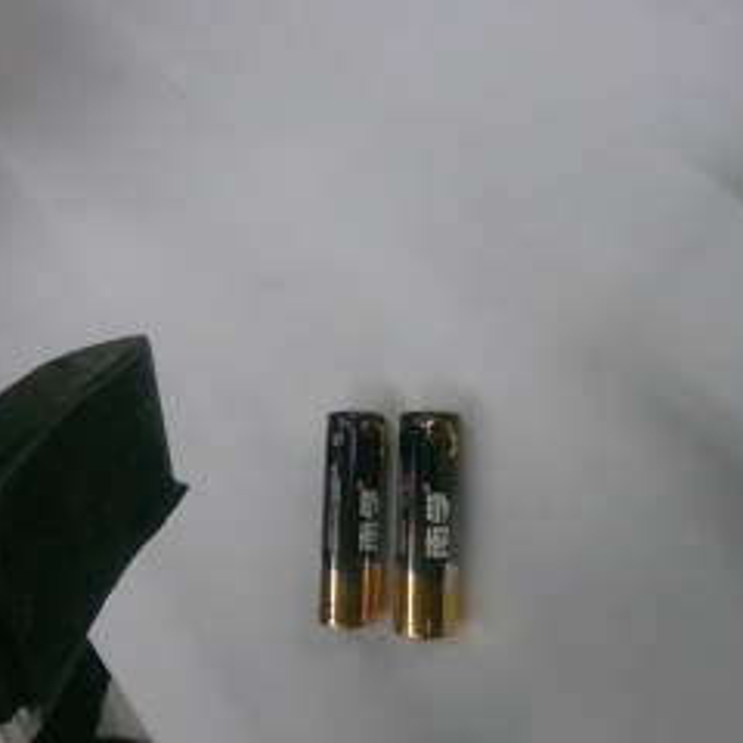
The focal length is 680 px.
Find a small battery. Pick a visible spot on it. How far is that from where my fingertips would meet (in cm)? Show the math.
Where the fingertips would meet: pixel (498, 410), depth ≈ 11.2 cm
Small battery: pixel (425, 605), depth ≈ 14.5 cm
Ahead = object depth - fingertip depth = 14.5 - 11.2 = 3.3 cm
Right of the fingertips ≈ -1.3 cm
Down from the fingertips ≈ 4.4 cm
Total distance = √(ahead² + right² + down²) = √(3.3² + (-1.3)² + 4.4²) = 5.7 cm
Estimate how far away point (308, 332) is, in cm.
17.8
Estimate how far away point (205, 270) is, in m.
0.20
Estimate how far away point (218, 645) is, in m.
0.17
